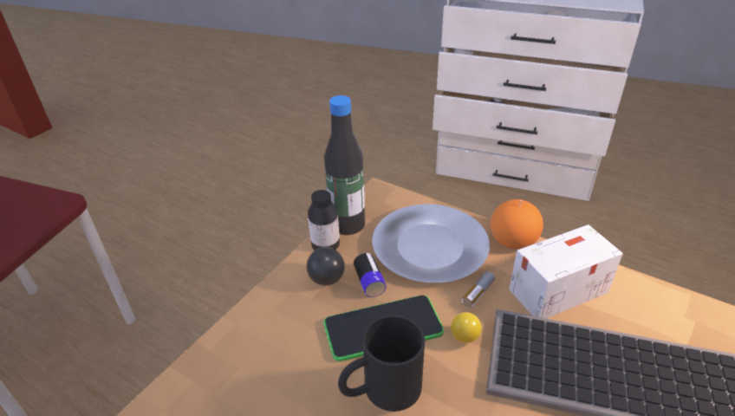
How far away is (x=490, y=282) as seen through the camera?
794 mm

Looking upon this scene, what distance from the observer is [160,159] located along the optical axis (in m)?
2.343

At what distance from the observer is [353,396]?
0.642 meters

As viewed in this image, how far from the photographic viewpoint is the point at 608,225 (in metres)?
1.935

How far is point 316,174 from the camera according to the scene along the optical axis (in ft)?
7.297

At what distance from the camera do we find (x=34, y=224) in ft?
4.237

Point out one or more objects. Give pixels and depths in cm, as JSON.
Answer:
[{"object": "bottle", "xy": [323, 221], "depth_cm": 82.9}, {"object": "mug", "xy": [385, 377], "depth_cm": 61.2}, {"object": "ball", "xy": [325, 266], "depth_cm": 77.9}, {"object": "plate", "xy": [431, 243], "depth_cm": 87.7}]

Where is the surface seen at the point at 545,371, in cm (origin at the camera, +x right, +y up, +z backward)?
(21.9, -20.1, -67.1)

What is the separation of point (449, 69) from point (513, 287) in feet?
3.812

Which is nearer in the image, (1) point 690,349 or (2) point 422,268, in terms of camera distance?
(1) point 690,349

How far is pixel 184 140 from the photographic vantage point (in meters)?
2.455

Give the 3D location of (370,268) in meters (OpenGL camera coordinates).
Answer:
(0.004, -0.088, -0.795)

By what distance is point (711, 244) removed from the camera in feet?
6.060

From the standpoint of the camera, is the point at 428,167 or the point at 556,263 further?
the point at 428,167

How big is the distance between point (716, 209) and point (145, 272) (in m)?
2.027

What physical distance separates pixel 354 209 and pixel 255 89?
213.2cm

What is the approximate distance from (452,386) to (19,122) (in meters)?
2.513

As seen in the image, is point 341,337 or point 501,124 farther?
point 501,124
